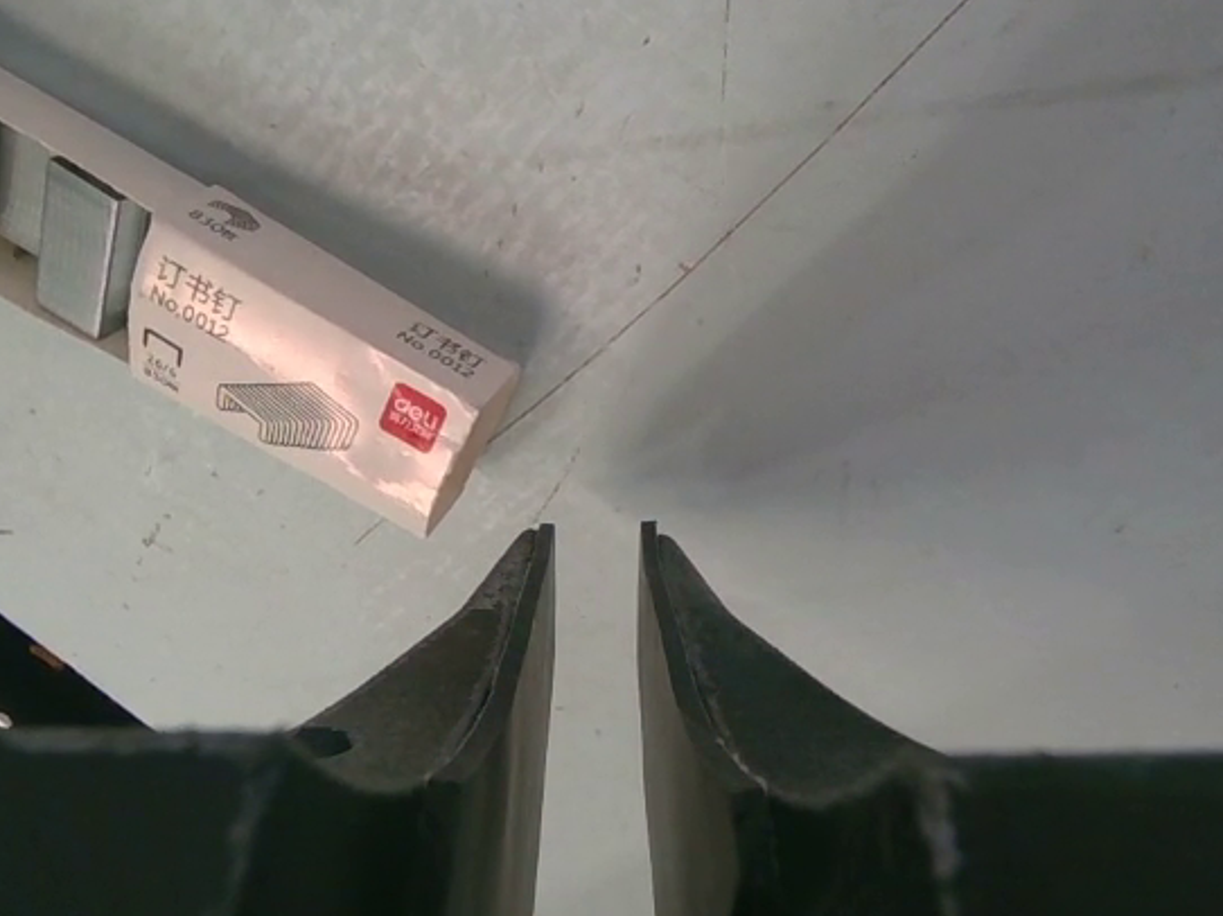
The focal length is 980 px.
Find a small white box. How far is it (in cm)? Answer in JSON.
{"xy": [274, 341], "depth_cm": 13.7}
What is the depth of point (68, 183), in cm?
13.9
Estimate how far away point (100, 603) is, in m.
0.210
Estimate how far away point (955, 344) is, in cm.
13.4
